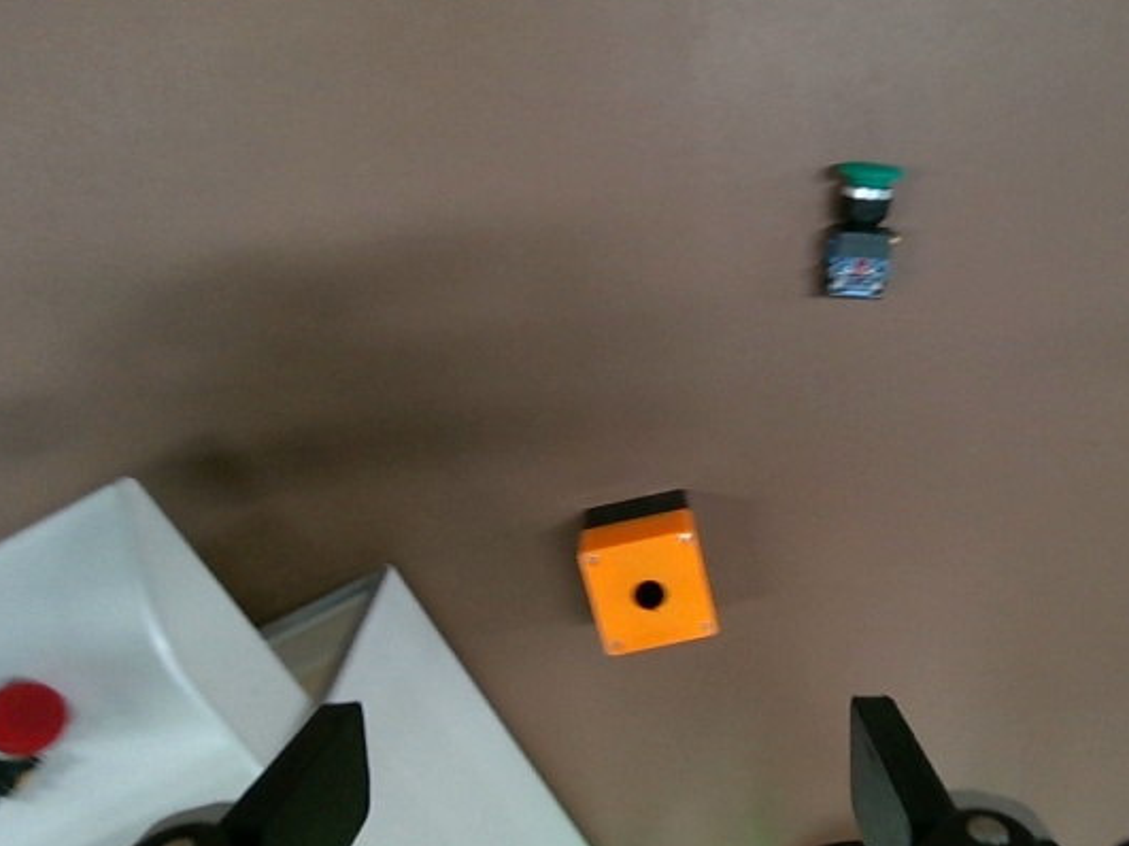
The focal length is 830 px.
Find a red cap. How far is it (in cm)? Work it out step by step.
Location: (24, 717)
Edge pixels: (23, 681), (23, 755)
Size in pixels = 755 - 681 = 74 px
Real size ≈ 3.6 cm
Depth = focal length · real size / size in pixels = 830 · 3.6 / 74 = 40.4 cm
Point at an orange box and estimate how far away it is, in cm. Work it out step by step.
Location: (643, 568)
Edge pixels: (627, 502), (660, 645)
Size in pixels = √((660 - 627)² + (645 - 502)²) = 147 px
Real size ≈ 9.6 cm
Depth = focal length · real size / size in pixels = 830 · 9.6 / 147 = 54.2 cm
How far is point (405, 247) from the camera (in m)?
0.501
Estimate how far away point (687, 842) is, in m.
0.671
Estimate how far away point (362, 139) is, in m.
0.480
